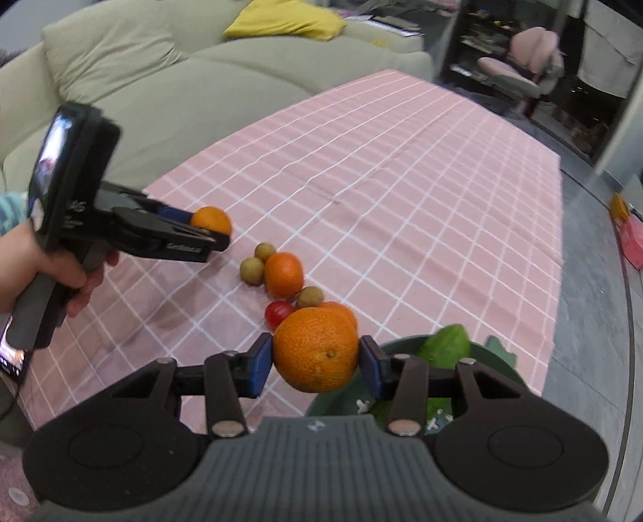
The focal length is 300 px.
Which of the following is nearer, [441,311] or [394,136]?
[441,311]

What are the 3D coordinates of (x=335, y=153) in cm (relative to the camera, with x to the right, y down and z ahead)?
(2.7, -18.5, 45.5)

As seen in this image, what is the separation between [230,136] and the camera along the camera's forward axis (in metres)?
0.469

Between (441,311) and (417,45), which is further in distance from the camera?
(417,45)

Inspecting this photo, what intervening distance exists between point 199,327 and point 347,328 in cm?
18.6

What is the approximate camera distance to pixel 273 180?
1.322 feet

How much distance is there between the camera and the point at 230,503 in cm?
3.3

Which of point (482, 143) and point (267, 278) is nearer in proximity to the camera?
point (267, 278)

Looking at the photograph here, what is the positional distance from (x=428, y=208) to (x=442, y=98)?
53.0 cm

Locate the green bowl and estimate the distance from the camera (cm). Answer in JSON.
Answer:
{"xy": [498, 361], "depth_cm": 19.2}

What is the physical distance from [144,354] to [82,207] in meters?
0.166

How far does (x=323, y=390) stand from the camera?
0.131 metres

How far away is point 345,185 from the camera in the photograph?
0.408 meters

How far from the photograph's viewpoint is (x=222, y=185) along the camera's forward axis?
0.391 m

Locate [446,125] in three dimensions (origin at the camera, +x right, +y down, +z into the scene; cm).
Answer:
(28.9, -32.5, 58.0)

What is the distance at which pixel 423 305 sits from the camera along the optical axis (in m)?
0.309

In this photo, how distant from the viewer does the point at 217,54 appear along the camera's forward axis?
2.560ft

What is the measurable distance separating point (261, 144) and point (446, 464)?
49.4 centimetres
